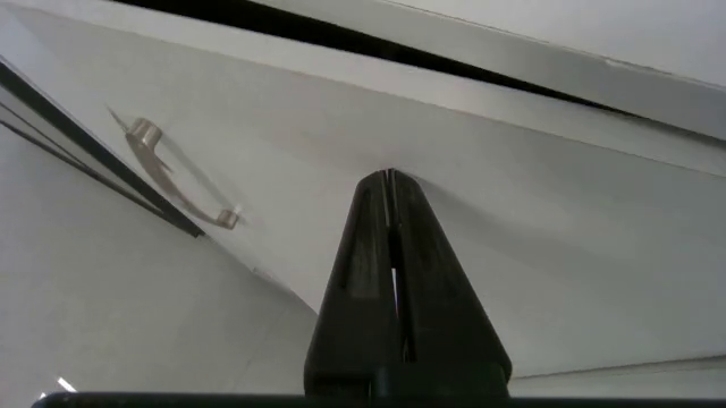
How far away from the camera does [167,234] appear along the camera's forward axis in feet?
3.56

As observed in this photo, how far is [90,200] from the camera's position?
1.17m

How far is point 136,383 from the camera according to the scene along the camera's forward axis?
89.4cm

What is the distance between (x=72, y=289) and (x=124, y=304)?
17.8 cm

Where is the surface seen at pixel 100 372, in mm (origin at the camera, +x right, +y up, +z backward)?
(-656, -425, -921)

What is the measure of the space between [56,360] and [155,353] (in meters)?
0.27

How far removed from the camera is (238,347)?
91.5 cm

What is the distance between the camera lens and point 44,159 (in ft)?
4.15

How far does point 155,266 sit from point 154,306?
0.376 ft

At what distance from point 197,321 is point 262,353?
0.654 ft

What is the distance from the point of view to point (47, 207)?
117.5cm

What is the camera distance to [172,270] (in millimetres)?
1029

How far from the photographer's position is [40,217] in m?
1.16

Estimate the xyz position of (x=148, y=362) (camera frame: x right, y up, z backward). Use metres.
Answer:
(-0.535, -0.398, -0.921)

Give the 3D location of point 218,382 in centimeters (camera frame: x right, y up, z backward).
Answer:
(-34.3, -42.9, -88.1)

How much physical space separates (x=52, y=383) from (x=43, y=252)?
0.40 meters

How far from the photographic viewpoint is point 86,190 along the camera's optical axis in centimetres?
118.9

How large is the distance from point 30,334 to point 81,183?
1.559ft
